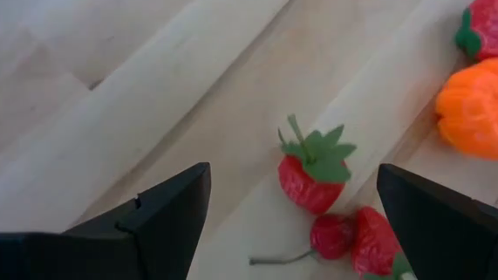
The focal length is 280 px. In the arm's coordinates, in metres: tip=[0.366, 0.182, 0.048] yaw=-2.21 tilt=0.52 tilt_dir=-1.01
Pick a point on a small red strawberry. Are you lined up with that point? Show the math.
Small red strawberry: at (313, 175)
Going straight down, the gripper lands at: (283, 173)
Gap right in the image ~ 0.012 m
Gap up in the image ~ -0.001 m
Image right, in the arm's axes = (cos(yaw), sin(yaw)) = (cos(-2.21), sin(-2.21)) = (-0.597, -0.803)
Image up, in the arm's axes = (-sin(yaw), cos(yaw)) = (0.803, -0.597)
Move = gap right * image right + gap up * image up = 0.012 * (-0.597, -0.803) + (-0.001) * (0.803, -0.597) = (-0.008, -0.009) m
Target = tip + move = (0.366, 0.182) + (-0.008, -0.009) = (0.358, 0.173) m
Distance to move = sqrt((-0.008)**2 + (-0.009)**2) = 0.012 m
Lined up (within 0.02 m)? 0.012 < 0.02, so yes
